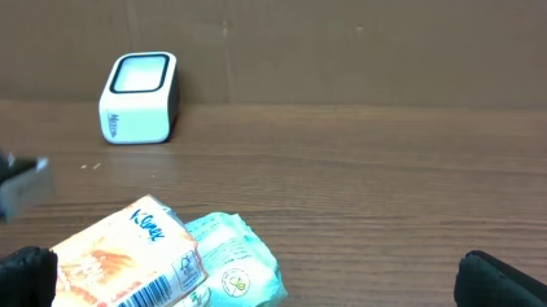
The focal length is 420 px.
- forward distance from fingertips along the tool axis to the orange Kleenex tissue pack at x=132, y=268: 6.2 centimetres.
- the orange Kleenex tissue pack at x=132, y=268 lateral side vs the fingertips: Left.
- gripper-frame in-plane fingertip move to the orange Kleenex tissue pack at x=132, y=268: Left 5.3 centimetres, then down 6.1 centimetres.
